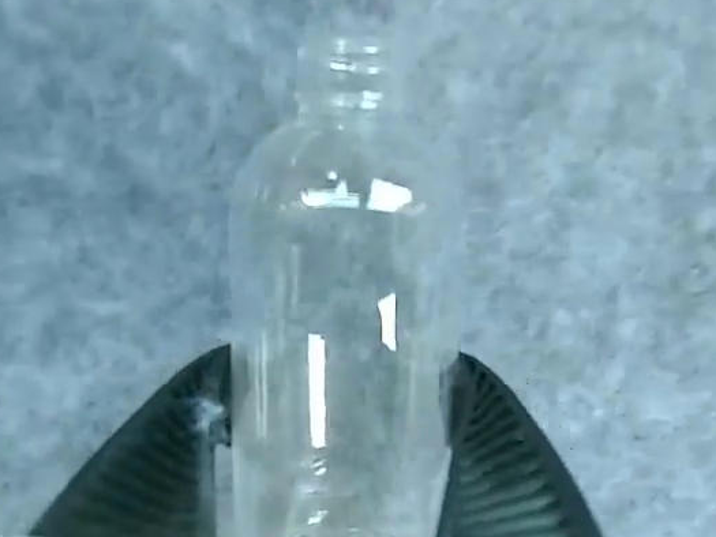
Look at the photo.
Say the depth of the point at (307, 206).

11.5 centimetres

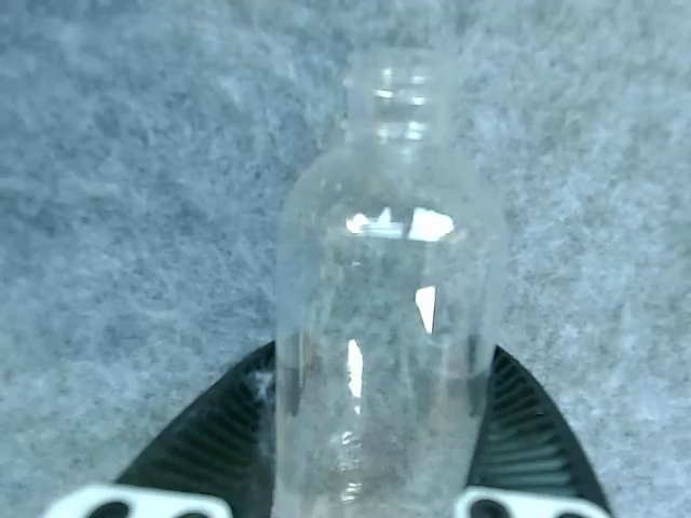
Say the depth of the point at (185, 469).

8.2 centimetres

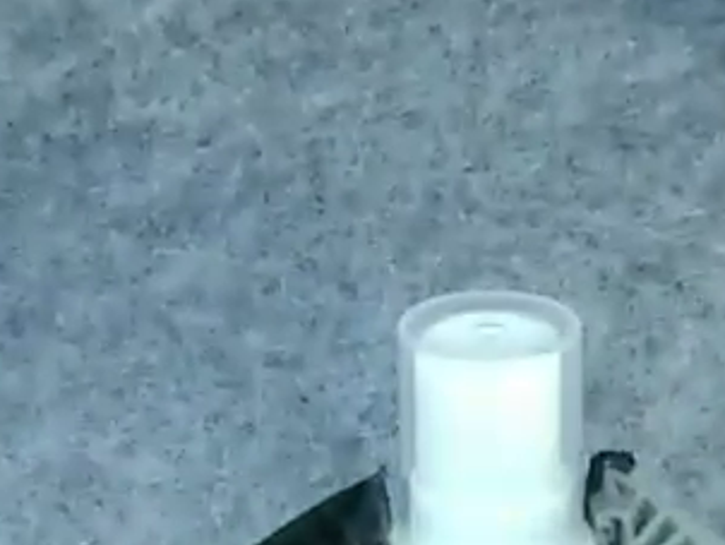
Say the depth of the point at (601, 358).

14.2 centimetres

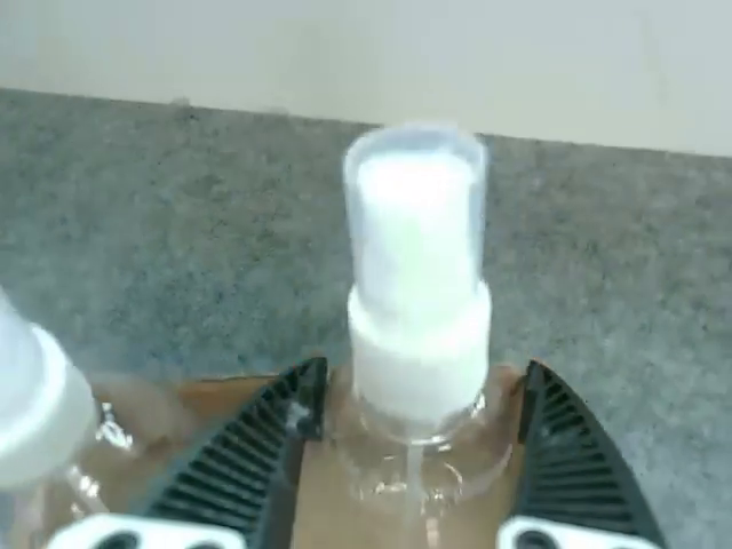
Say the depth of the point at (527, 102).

27.1 centimetres

